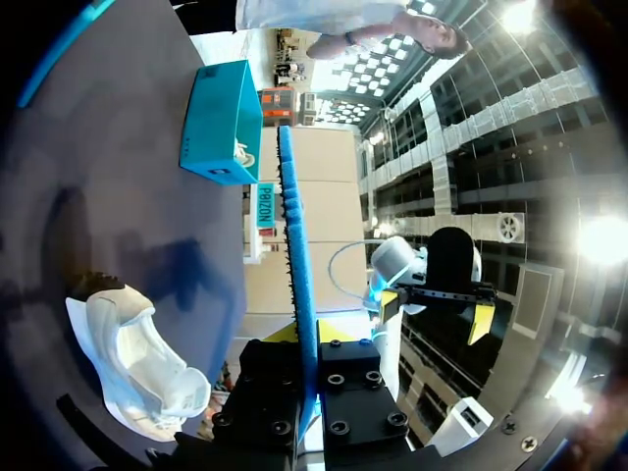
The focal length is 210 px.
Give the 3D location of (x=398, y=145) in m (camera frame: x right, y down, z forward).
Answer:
(2.947, -3.224, 6.107)

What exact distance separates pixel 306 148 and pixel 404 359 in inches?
263.07

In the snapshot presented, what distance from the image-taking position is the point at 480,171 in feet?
11.40

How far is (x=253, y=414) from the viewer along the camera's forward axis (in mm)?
49

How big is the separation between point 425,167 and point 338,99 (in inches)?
150.18

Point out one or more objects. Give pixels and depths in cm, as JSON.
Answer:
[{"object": "insole", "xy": [296, 246], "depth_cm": 8.1}]

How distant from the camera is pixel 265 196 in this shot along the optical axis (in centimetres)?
179.9

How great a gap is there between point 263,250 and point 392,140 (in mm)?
6613

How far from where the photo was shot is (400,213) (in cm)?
643.9

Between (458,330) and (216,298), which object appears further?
(458,330)

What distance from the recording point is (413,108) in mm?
5088

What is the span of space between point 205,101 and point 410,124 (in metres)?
6.98

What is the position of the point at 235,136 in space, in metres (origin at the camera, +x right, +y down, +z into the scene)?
(-0.167, -0.225, 0.388)

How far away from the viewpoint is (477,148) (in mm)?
3428

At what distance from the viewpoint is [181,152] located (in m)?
0.38

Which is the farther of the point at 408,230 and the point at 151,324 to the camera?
the point at 408,230

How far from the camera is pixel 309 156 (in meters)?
2.52

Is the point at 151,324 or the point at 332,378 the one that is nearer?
the point at 332,378
